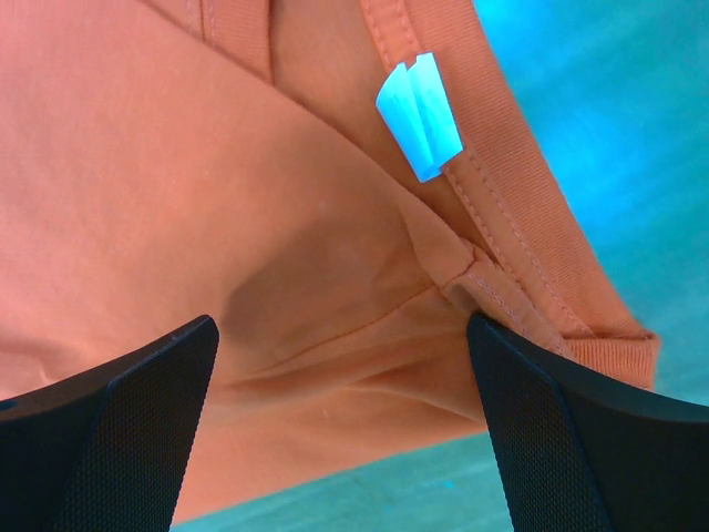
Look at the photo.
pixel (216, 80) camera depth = 130 mm
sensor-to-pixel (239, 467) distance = 189 mm
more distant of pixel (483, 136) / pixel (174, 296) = Pixel (174, 296)
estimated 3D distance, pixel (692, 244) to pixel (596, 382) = 79 mm
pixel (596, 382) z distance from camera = 86 mm
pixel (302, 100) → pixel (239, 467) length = 153 mm
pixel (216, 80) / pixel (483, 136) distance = 82 mm
